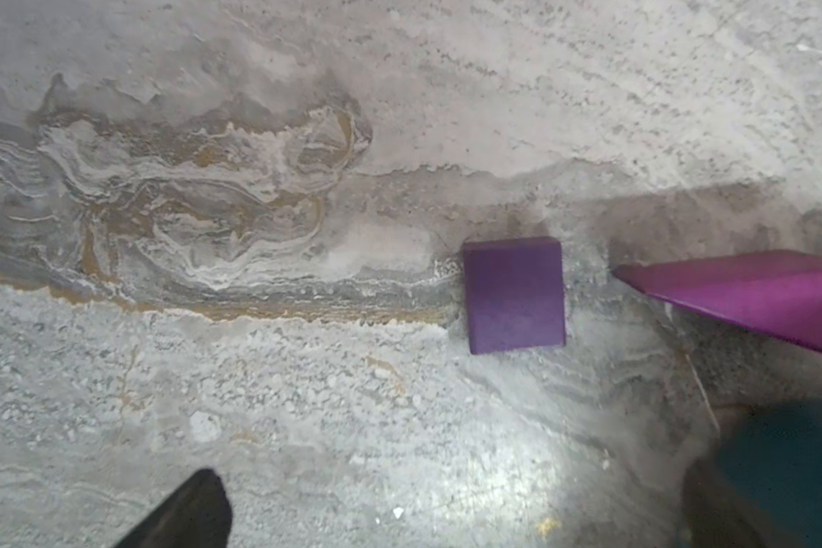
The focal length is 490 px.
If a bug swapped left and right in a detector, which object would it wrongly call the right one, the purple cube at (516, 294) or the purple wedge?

The purple cube

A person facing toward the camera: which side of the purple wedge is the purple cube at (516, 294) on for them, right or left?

Right

